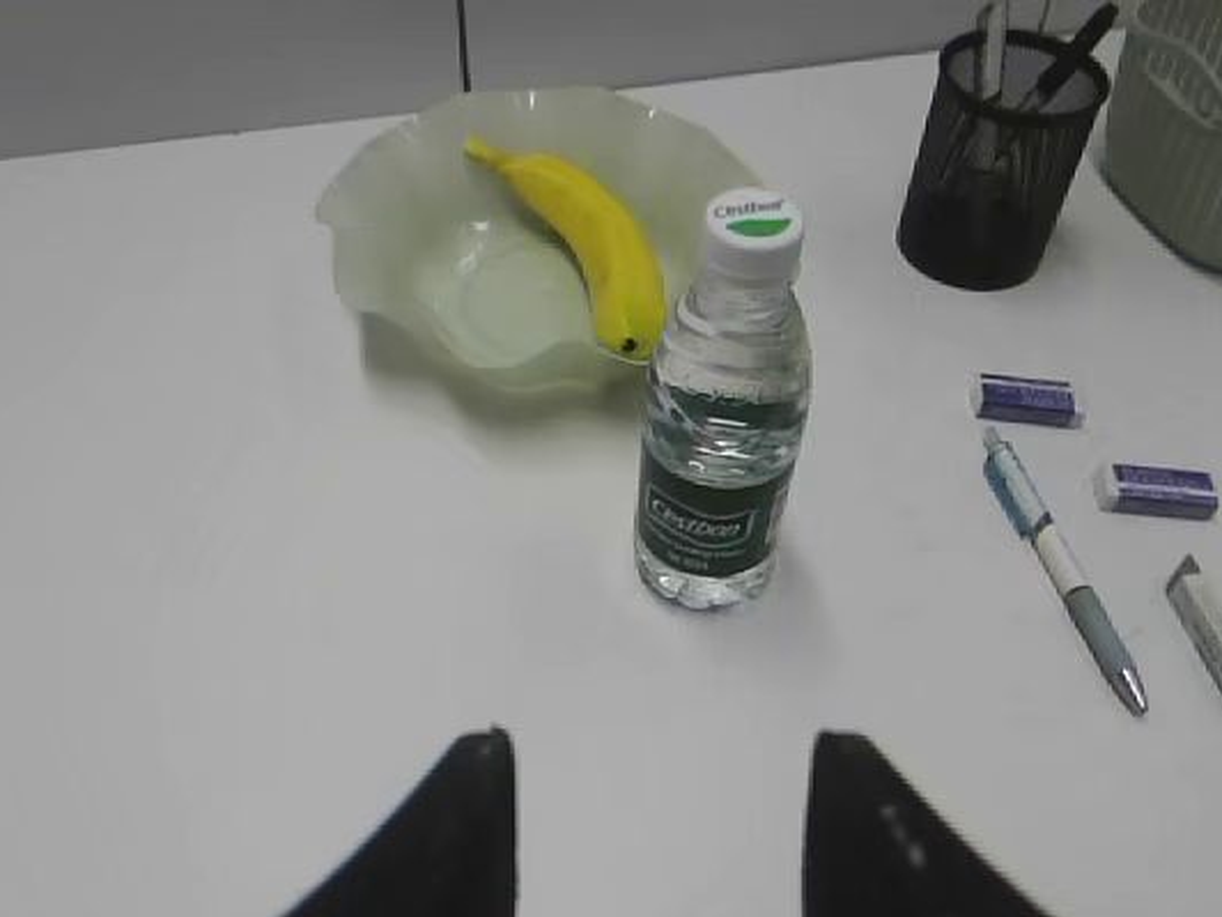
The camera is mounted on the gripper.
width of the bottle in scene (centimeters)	5.6
